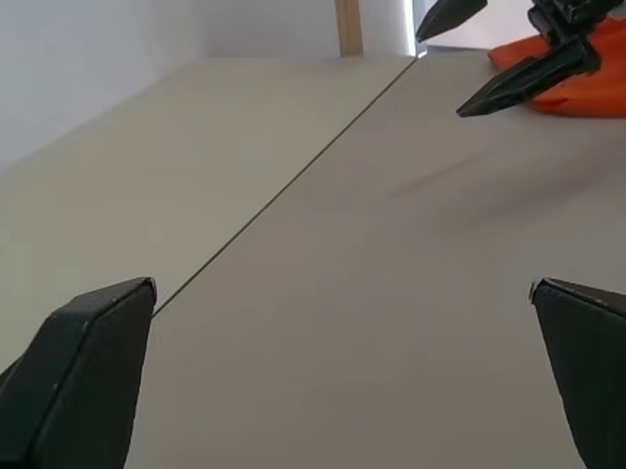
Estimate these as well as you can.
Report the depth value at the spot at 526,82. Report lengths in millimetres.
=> 377 millimetres.
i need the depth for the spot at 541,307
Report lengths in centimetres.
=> Estimated at 10.5 centimetres.
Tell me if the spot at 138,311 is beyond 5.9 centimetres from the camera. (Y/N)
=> Y
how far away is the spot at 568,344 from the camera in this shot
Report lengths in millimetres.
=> Depth: 94 millimetres.
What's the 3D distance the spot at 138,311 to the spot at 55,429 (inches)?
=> 1.3 inches or so.
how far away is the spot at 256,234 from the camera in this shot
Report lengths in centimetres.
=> The spot at 256,234 sits about 47.7 centimetres away.
